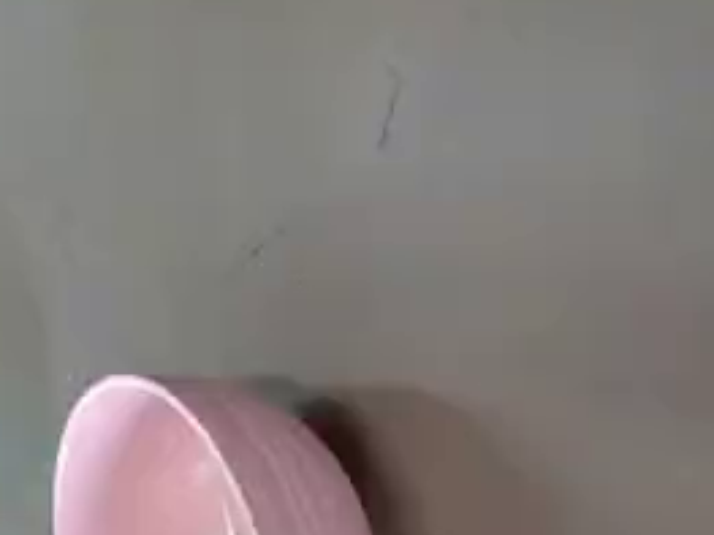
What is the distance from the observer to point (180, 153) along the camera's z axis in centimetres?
36.3

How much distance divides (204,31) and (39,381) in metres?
0.197

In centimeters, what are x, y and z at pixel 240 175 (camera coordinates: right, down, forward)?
(-3.6, -2.8, 33.5)

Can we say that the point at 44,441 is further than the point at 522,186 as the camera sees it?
Yes

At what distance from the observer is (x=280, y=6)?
31.4 centimetres

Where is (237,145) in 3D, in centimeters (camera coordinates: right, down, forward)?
(-3.7, -3.7, 33.5)

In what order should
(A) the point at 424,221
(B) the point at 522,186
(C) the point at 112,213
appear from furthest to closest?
1. (C) the point at 112,213
2. (A) the point at 424,221
3. (B) the point at 522,186

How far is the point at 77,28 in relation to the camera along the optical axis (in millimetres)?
412

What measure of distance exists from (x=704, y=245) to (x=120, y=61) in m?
0.245

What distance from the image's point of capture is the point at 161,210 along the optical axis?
375mm

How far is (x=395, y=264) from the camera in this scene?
28.3cm

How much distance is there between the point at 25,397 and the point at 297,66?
0.803 feet

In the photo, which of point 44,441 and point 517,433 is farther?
point 44,441

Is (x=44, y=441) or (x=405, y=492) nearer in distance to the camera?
(x=405, y=492)

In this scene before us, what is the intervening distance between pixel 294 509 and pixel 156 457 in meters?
0.083

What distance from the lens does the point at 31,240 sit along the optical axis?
18.09 inches

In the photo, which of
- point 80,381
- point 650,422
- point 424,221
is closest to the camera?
point 650,422

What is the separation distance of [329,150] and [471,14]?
0.062 metres

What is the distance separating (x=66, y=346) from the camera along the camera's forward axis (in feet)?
1.452

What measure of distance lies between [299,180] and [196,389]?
0.072m

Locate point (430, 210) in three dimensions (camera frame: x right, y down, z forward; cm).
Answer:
(1.9, -1.4, 27.2)

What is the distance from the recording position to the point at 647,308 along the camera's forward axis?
22.2 centimetres

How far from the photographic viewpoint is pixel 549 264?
9.54 inches
